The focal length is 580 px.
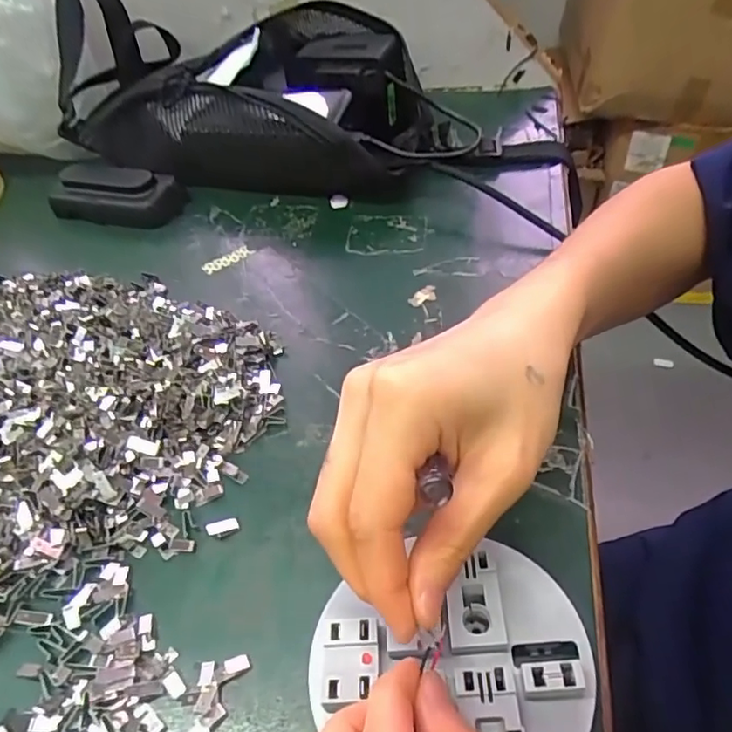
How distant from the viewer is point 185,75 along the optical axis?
1.566 feet

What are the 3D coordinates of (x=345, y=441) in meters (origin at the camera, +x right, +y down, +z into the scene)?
(-0.006, 0.024, 0.186)

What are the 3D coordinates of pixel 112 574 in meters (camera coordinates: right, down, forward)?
(-0.115, 0.095, 0.265)

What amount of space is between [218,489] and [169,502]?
0.02m

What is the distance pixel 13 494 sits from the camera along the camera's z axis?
28.4cm

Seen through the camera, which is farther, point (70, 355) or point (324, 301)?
point (324, 301)

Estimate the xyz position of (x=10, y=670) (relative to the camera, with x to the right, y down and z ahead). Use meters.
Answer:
(-0.146, 0.126, 0.239)

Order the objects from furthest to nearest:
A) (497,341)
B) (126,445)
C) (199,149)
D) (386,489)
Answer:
(199,149) → (126,445) → (497,341) → (386,489)

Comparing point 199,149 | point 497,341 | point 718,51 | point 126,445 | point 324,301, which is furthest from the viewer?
point 718,51

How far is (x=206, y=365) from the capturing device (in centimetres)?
33.2

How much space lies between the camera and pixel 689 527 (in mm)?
368

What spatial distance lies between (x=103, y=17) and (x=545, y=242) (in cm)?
41.8

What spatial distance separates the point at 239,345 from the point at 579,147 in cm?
137.4

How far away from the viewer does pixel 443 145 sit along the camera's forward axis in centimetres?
47.4

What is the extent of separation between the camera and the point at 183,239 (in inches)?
17.73

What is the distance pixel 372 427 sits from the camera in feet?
0.58

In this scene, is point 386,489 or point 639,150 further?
point 639,150

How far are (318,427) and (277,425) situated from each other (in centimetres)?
2.2

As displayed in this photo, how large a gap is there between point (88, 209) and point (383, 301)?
0.27 m

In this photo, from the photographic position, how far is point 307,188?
0.46 meters

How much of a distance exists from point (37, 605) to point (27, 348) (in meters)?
0.15

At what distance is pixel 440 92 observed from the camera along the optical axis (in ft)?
1.84

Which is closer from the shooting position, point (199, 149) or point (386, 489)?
point (386, 489)
